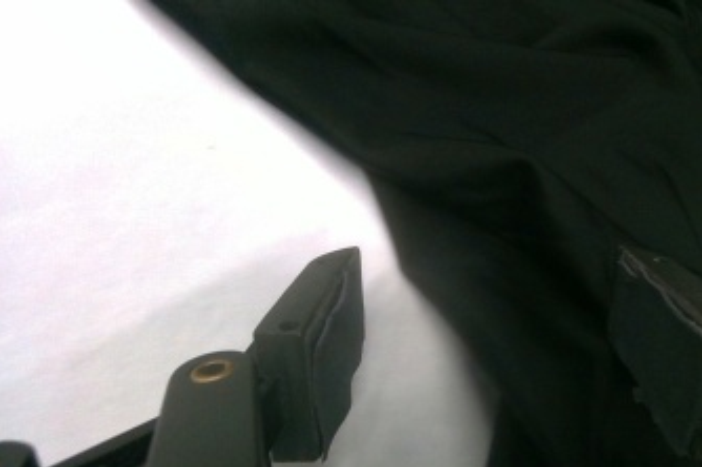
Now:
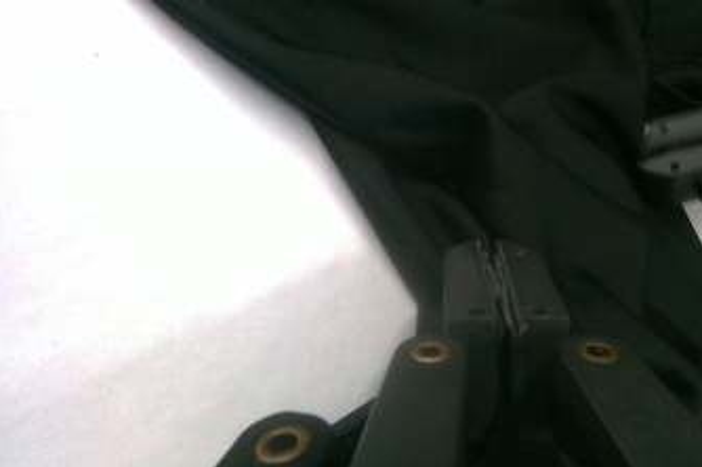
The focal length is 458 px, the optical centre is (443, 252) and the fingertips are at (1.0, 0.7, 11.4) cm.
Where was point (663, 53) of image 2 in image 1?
out of view
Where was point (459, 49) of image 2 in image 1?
[512, 101]
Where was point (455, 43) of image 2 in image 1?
[508, 95]
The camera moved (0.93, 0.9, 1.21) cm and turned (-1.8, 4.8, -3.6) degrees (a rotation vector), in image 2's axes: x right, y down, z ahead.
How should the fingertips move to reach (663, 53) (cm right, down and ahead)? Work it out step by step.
Match in image 1: out of view, so can't triangulate
Estimated depth ~ 21.4 cm
Right of the camera ~ 10.4 cm
Down from the camera ~ -9.4 cm
Offset = (right, down, depth) - fingertips = (10.4, -9.4, 21.4) - (1.0, 0.7, 11.4) = (9.4, -10.1, 10.0) cm
Between the fingers? no
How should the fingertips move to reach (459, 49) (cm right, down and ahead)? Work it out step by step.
Match in image 1: (512, 101)
Lens distortion: small
With the camera's turn undone = (512, 101) rotated by (1.8, -4.8, 3.6) degrees = (483, 90)
Shift in y = 90 - 49 = 41 px
Pixels from centre = 90 - 252 = -162 px
Depth = (focal length * move down - pixels from centre * move ahead) / shift = (458 * 0.9 - (-162) * 1.21) / 41 = (412.2 - (-196.02)) / 41 = 608.22 / 41 = 14.8 cm
Right of the camera = (x - centre x) * depth / focal length = (459 - 443) * 14.8 / 458 = 0.5 cm
Down from the camera = (y - centre y) * depth / focal length = (49 - 252) * 14.8 / 458 = -6.6 cm
Offset = (right, down, depth) - fingertips = (0.5, -6.6, 14.8) - (1.0, 0.7, 11.4) = (-0.5, -7.3, 3.4) cm
Between the fingers? no
